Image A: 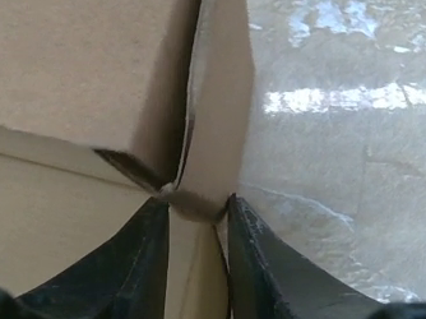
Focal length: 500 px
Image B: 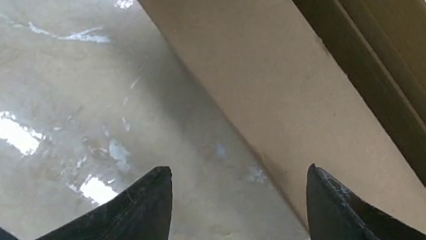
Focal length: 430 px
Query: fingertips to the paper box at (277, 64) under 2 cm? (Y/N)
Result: N
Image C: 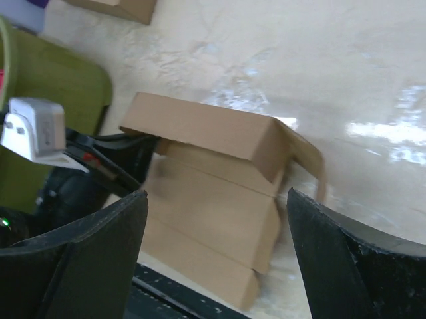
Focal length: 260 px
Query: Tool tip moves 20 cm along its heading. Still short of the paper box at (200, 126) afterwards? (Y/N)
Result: N
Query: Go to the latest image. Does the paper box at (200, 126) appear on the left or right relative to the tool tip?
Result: left
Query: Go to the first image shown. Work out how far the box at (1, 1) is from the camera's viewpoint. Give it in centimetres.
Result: 9.1 cm
